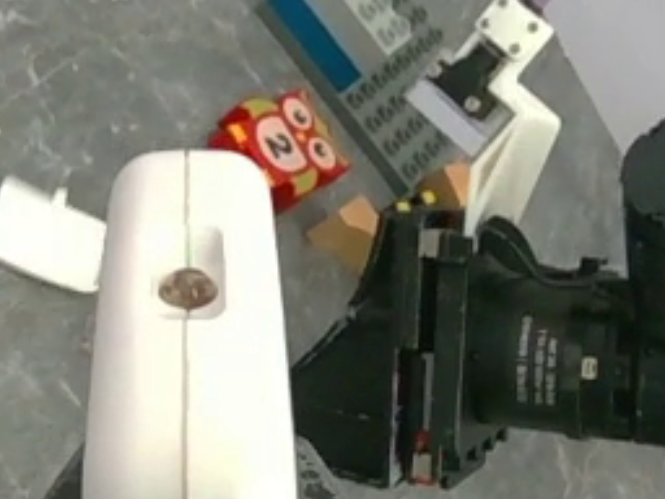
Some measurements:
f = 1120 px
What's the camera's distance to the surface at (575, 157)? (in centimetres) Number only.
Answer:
77.7
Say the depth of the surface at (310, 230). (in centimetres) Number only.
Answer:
55.6
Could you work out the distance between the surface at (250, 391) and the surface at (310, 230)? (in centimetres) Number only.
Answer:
46.7
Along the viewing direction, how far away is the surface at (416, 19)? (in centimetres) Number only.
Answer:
69.5
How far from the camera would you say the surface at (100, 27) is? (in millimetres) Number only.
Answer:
522
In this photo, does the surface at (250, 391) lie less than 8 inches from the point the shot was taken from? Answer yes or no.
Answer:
yes
